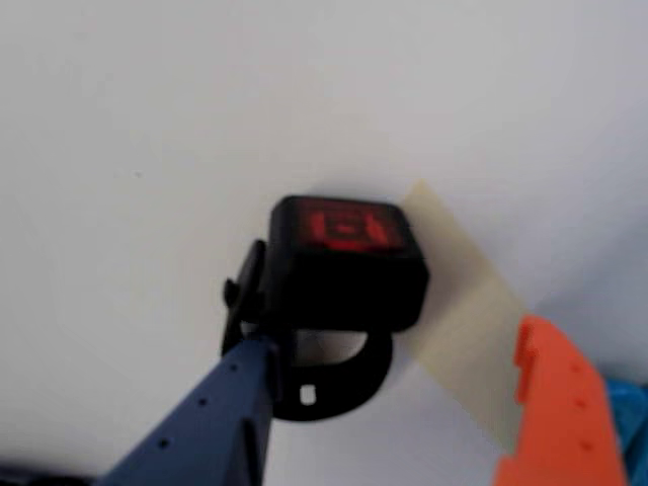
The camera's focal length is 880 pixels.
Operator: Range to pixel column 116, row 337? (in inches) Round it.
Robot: 8 inches
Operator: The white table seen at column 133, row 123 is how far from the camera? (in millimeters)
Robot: 182 millimeters
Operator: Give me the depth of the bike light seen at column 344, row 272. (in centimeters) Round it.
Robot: 17 centimeters
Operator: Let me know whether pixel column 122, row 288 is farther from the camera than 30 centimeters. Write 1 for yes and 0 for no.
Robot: 0
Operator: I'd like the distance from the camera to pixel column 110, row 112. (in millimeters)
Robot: 181 millimeters
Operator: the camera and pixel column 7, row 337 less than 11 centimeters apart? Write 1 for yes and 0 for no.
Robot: 0
